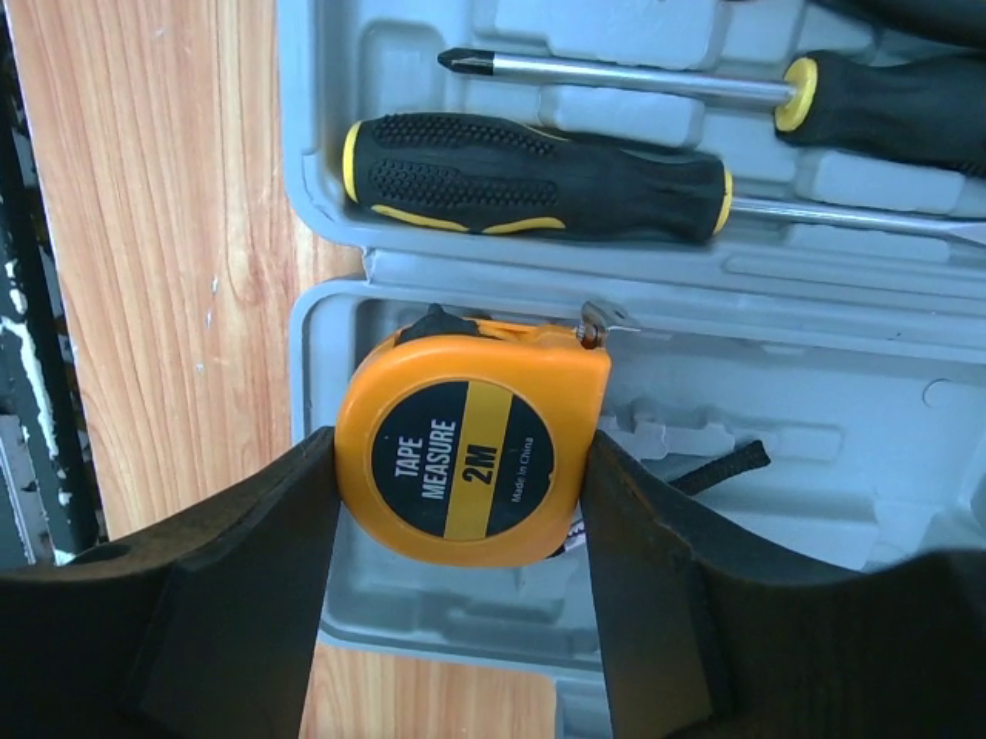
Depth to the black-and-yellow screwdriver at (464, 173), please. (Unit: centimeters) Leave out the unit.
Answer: 12.5
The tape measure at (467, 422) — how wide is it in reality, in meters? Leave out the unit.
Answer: 0.054
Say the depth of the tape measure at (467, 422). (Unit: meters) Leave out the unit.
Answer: 0.128
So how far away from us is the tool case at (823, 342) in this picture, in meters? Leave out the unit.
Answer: 0.143
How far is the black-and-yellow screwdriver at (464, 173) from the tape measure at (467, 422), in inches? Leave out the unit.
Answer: 2.1
